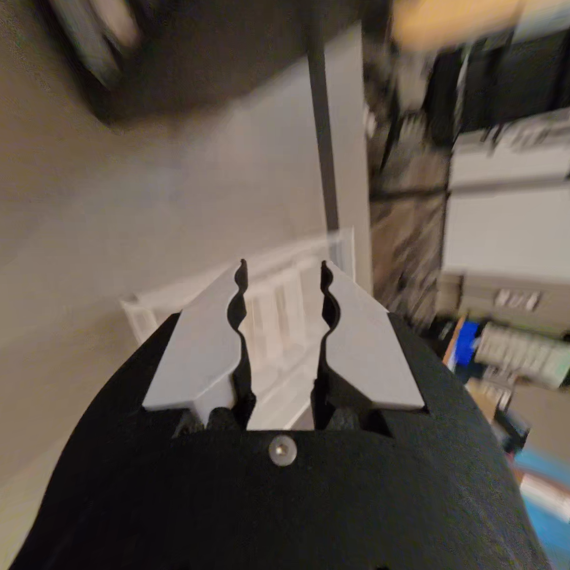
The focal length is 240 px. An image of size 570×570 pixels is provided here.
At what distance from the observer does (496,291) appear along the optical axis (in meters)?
2.375

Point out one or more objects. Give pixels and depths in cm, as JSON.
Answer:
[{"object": "drawer", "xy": [277, 308], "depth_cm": 40.7}]

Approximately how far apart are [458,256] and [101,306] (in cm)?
500.2

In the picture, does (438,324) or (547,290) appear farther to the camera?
(547,290)

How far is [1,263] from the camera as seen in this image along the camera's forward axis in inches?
7.06

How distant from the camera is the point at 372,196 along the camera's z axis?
193.7 cm

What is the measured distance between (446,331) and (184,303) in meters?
2.976

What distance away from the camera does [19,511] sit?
0.207 m

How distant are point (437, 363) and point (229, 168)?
0.312 meters

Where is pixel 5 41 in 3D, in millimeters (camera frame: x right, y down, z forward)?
(-193, -169, 166)

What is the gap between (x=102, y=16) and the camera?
0.426ft

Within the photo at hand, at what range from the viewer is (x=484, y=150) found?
10.858ft

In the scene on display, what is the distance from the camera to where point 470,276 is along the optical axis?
14.124 ft

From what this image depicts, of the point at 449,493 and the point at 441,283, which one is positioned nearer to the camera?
the point at 449,493

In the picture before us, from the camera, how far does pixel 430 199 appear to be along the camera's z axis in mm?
3327

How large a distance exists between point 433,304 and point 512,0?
504.0 cm

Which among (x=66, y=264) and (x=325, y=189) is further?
(x=325, y=189)

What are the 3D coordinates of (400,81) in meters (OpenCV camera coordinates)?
(0.998, -1.754, 2.065)
